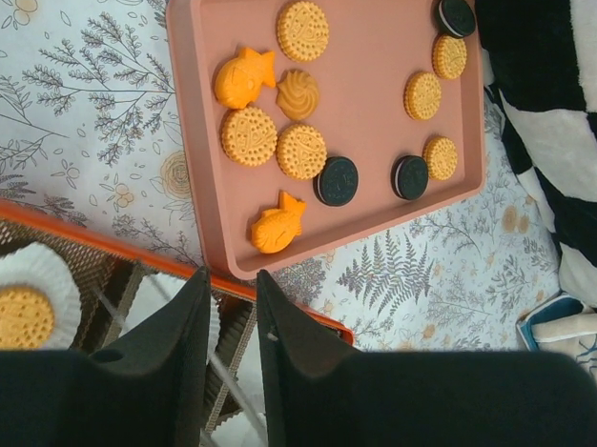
1. Sighting down the gripper, is the pink tray at 219,18 within 0.9 cm of that line?
1. No 2. Yes
1. No
2. Measure the sideways offset of the orange fish-shaped cookie at 248,72 from the jaws.
Right 0.8 cm.
3. would 49 cm of forward travel leave the gripper short of the pink tray at 219,18
1. Yes 2. No
2. No
4. gripper pushed 8.6 cm where it points... still short of the orange fish-shaped cookie at 248,72?
1. No 2. Yes
2. Yes
